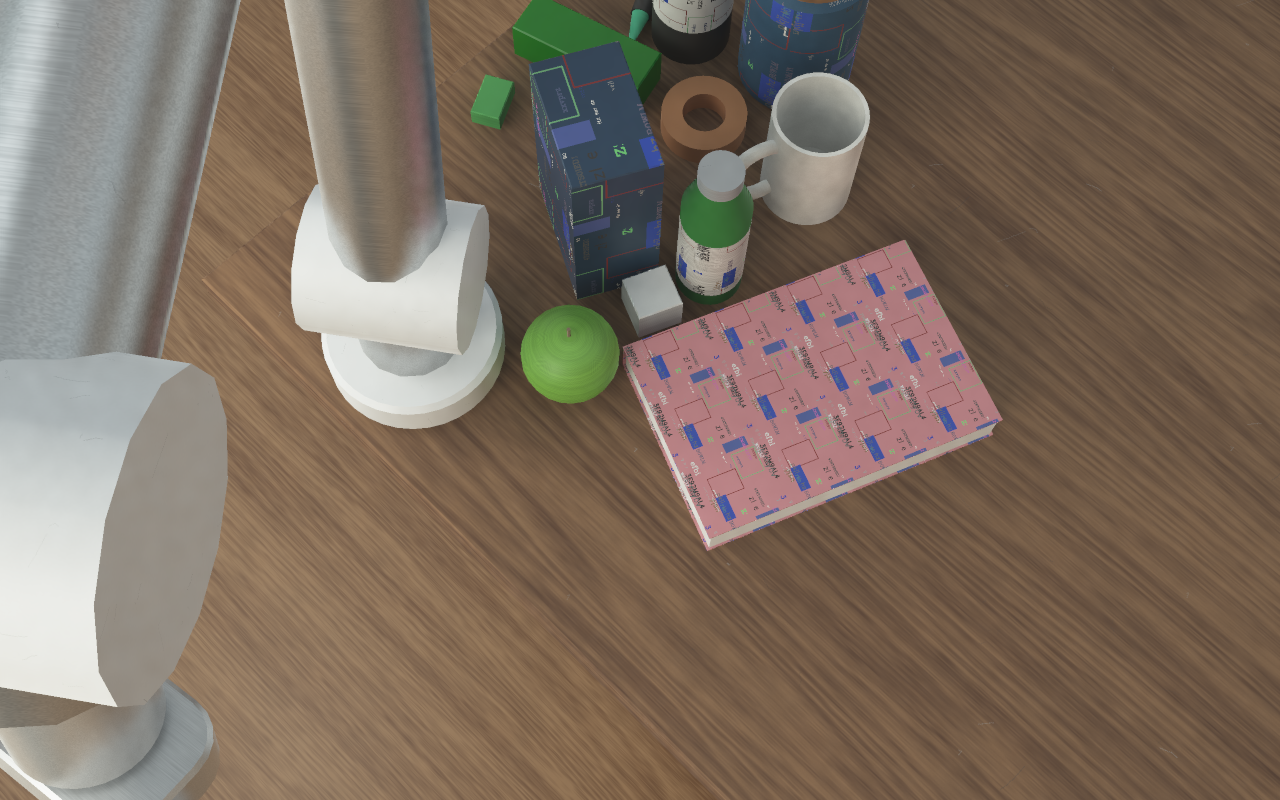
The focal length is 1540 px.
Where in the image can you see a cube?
(652, 300)

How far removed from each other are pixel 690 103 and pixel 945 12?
0.717 feet

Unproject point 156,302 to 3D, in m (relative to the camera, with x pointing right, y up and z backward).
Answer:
(-0.136, 0.027, -0.432)

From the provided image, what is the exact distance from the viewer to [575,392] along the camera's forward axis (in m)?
1.02

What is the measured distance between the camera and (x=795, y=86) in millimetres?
1057

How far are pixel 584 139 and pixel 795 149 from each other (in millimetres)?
157

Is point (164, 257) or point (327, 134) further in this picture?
point (327, 134)

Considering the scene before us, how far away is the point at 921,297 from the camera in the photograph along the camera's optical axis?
1.07m

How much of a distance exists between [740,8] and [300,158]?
116.2cm

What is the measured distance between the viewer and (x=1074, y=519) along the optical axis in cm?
104.0

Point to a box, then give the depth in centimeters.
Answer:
(597, 167), 95.2 centimeters

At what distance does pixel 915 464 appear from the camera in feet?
3.45

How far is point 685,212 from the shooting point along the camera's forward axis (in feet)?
3.29

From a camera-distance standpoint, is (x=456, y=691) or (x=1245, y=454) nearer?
(x=1245, y=454)

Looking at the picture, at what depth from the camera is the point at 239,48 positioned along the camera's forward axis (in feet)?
7.45

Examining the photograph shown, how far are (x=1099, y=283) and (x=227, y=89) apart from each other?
151.6 cm

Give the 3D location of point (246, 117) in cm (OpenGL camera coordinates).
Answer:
(-56.9, 40.8, -222.8)

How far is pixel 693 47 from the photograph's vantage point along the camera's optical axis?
1148 millimetres

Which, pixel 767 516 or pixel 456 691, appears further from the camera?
pixel 456 691
